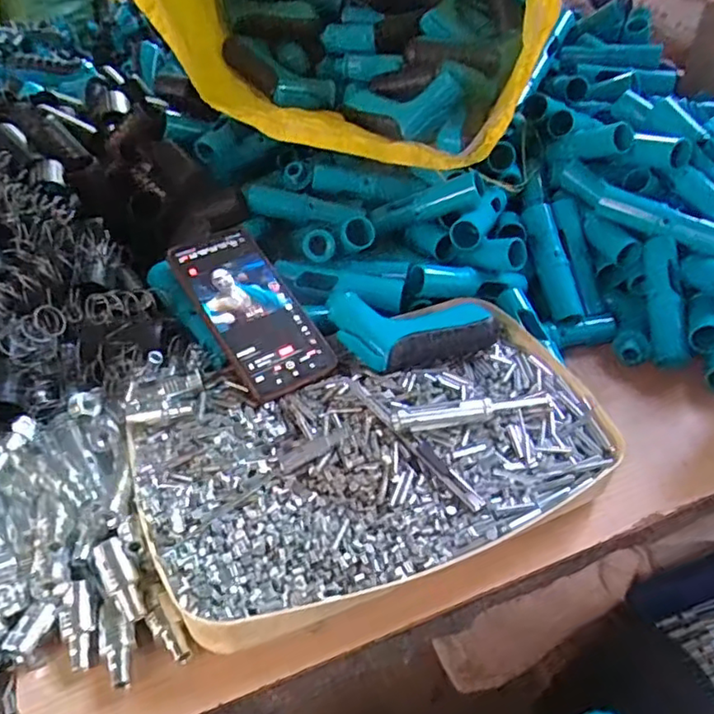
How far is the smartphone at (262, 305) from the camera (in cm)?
51.3
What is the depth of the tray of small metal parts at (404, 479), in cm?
44.2
